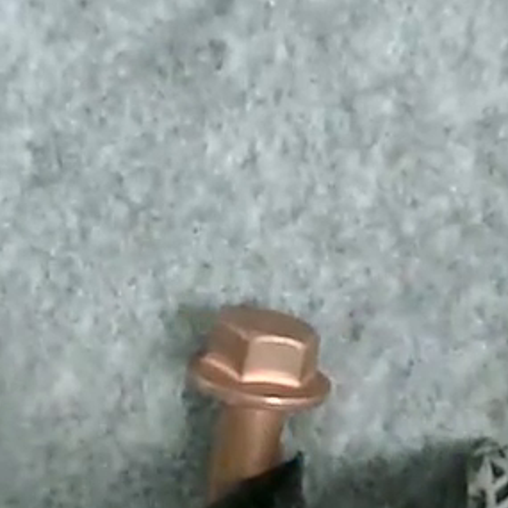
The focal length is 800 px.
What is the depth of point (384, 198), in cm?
11.3
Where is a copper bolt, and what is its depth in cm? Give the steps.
Pixel: (257, 368)
Endpoints: (247, 308), (273, 466)
Apparent size = √((273 - 247)² + (466 - 308)²) = 160 px
True size ≈ 2.3 cm
Distance from the camera = focal length · true size / apparent size = 800 · 2.3 / 160 = 11.5 cm
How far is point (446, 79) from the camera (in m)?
0.109
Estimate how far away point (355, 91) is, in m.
0.111
